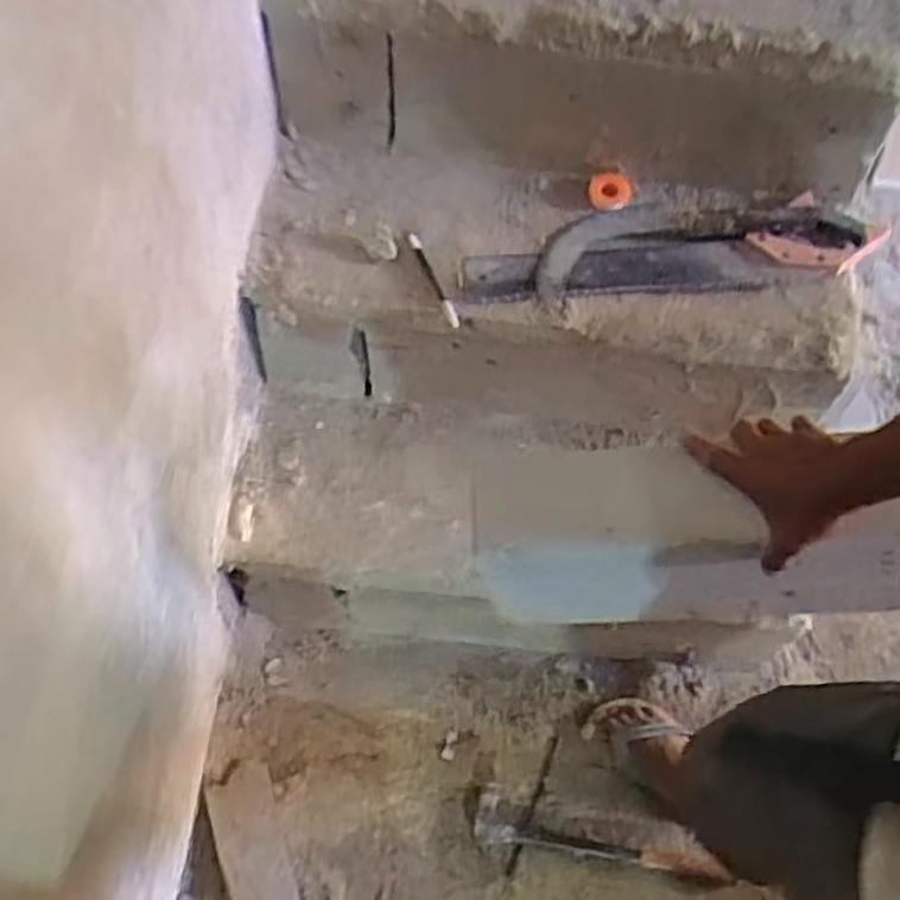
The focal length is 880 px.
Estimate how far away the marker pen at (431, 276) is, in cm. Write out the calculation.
Edge pixels: (410, 233), (458, 328)
Real size across the view ~ 13.2 cm
Size in pixels = sqrt((458 - 410)**2 + (328 - 233)**2) = 106 px
Distance = focal length * real size / size in pixels = 880 * 13.2 / 106 = 109.6 cm
